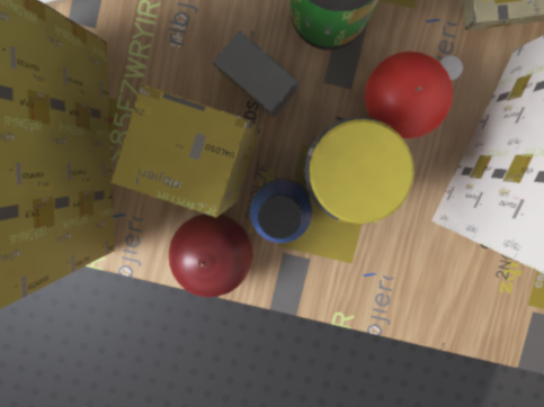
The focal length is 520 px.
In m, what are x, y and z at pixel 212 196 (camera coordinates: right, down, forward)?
(-0.040, -0.005, 0.347)

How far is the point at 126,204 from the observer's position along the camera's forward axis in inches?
18.77

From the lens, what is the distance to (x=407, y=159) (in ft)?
1.130

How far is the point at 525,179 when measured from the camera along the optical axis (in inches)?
12.46

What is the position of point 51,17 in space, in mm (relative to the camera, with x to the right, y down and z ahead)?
(-152, -129, 360)

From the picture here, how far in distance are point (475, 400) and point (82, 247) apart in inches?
40.33

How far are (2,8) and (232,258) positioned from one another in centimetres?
23.0

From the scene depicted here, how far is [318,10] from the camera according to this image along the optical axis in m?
0.345

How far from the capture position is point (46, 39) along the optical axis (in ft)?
1.158

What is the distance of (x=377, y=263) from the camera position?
471 mm

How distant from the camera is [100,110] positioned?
1.473 feet

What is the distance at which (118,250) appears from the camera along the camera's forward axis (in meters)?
0.481

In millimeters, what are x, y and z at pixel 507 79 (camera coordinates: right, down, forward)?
(201, -106, 432)

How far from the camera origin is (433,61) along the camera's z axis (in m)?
0.400
